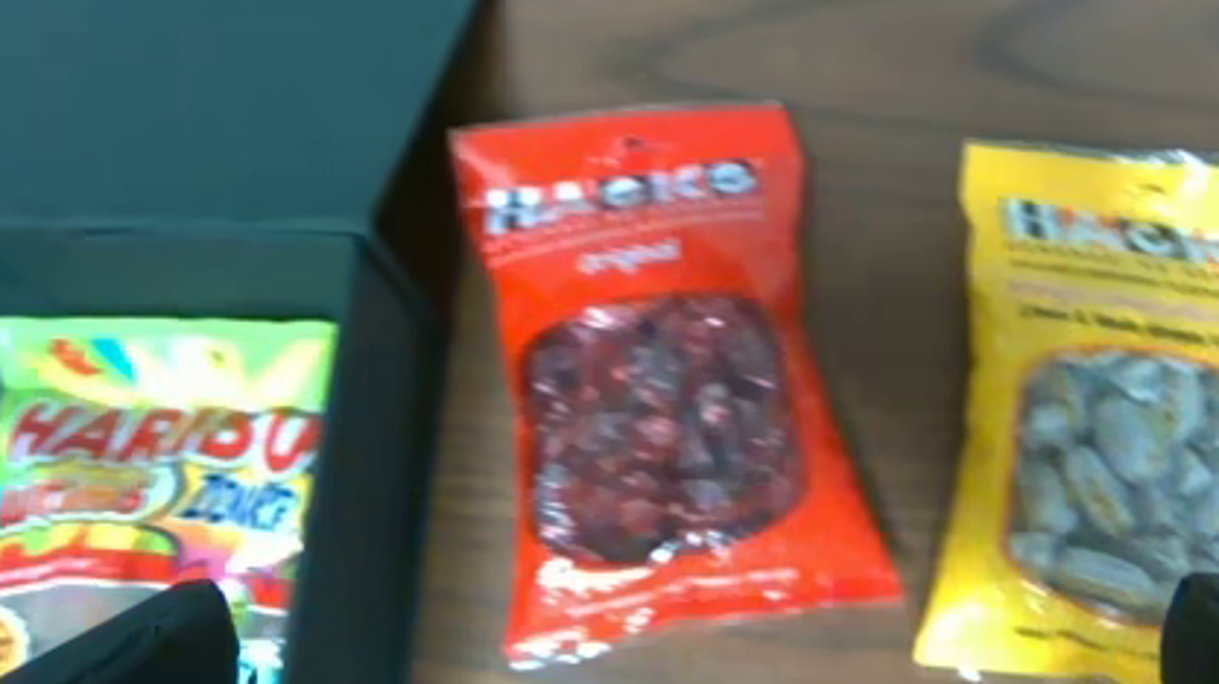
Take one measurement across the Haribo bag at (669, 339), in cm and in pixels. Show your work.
Actual size ~ 16.4 cm
Endpoints: (643, 112), (702, 617)
Size in pixels = sqrt((702 - 643)**2 + (617 - 112)**2) = 508 px
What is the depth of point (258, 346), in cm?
29.4
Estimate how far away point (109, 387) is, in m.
0.303
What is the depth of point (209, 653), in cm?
9.2
